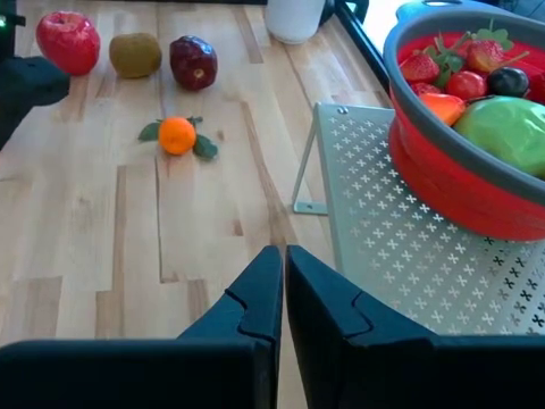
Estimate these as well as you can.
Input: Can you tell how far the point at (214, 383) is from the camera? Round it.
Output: ~4 centimetres
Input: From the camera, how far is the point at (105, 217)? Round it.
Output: ~37 centimetres
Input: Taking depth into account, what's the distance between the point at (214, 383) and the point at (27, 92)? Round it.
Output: ~38 centimetres
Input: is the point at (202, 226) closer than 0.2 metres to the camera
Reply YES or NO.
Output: NO
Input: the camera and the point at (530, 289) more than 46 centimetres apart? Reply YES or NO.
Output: NO
